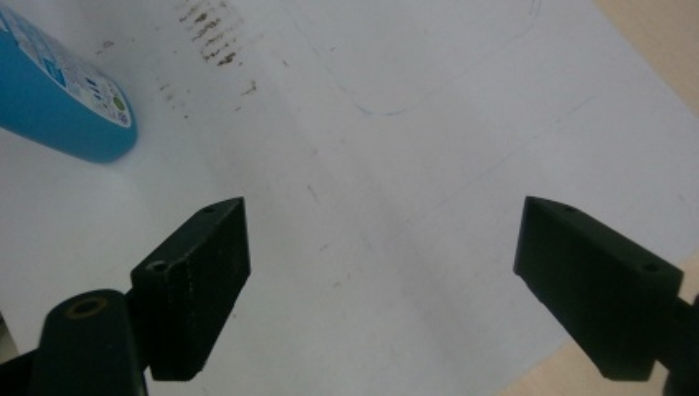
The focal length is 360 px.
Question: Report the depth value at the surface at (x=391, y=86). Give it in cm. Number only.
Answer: 27.5

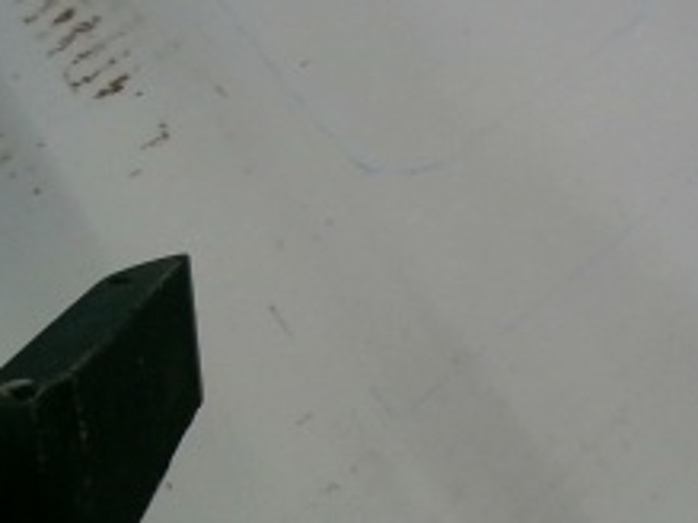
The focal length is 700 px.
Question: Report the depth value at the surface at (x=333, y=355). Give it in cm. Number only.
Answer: 27.5

